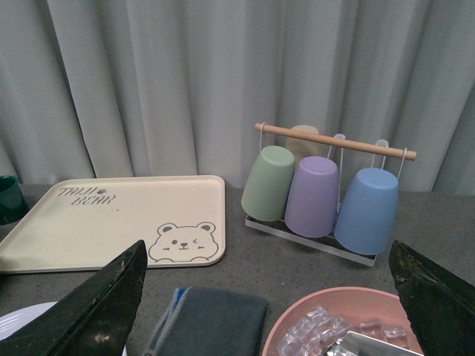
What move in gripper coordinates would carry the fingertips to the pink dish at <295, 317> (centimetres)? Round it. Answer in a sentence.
Using the gripper's own axes, the move from the fingertips to the pink dish at <295, 317> is 5 centimetres to the right, 19 centimetres down and 11 centimetres forward.
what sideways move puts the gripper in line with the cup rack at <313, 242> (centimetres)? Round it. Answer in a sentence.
Measured left/right from the fingertips, the cup rack at <313, 242> sits 12 centimetres to the right.
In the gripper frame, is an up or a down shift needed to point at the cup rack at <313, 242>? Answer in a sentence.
In the gripper's own frame, the vertical direction toward the cup rack at <313, 242> is down.
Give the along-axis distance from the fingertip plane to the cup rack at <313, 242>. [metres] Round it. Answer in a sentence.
Along where the gripper points, the separation between its tips and the cup rack at <313, 242> is 0.30 metres.
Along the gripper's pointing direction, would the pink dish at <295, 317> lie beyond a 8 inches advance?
No.
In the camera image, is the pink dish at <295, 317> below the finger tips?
Yes.
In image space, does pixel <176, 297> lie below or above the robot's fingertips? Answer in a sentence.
Pixel <176, 297> appears below the robot's fingertips in the image.
